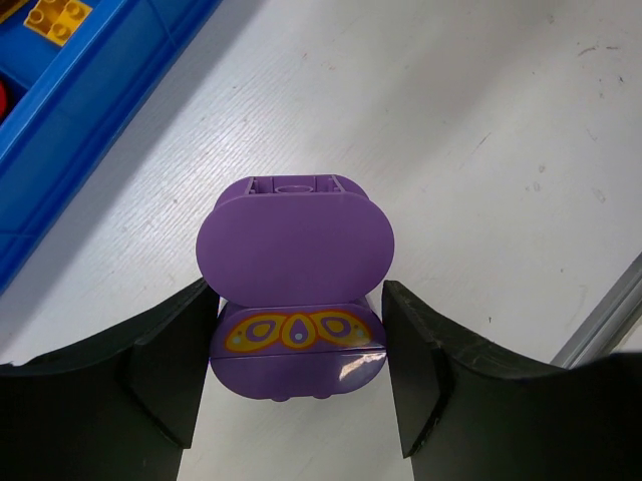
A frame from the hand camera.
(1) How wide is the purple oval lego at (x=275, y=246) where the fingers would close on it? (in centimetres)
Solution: 6.2 cm.
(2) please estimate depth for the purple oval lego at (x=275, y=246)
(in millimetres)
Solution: 124 mm.
